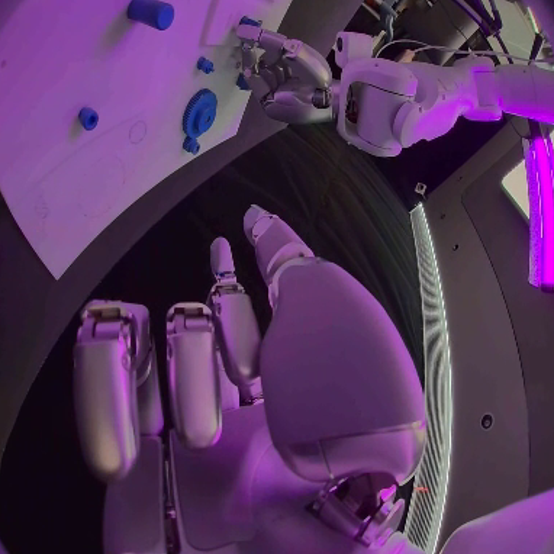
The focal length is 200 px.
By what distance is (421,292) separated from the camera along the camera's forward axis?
160.4 cm

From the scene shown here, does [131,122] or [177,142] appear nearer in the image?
[131,122]

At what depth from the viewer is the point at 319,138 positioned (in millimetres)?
1418

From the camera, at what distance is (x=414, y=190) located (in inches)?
88.57

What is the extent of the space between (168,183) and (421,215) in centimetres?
288.4

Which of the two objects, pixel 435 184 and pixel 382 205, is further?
pixel 435 184

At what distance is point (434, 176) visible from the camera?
6.919 feet

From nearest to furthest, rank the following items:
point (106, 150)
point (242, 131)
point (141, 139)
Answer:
point (106, 150), point (141, 139), point (242, 131)

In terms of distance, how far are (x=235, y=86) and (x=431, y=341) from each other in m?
1.81

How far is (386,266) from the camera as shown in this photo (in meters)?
1.30

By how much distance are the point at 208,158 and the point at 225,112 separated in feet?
0.30

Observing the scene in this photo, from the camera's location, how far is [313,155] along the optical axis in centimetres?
122.0

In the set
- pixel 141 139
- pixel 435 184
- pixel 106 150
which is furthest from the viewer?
pixel 435 184

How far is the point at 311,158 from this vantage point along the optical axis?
117.2 cm

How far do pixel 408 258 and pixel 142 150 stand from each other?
2075mm

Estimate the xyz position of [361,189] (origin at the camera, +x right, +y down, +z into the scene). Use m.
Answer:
(0.724, -0.603, 1.534)

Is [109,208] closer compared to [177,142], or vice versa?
[109,208]

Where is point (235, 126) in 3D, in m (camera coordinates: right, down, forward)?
(-0.084, -0.254, 0.364)

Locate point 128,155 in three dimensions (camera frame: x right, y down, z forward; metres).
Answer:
(-0.167, -0.113, 0.169)

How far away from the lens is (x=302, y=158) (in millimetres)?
1103

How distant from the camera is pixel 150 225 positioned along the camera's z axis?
308 millimetres

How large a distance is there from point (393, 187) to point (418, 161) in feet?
1.62

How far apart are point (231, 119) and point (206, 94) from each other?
13.2 centimetres
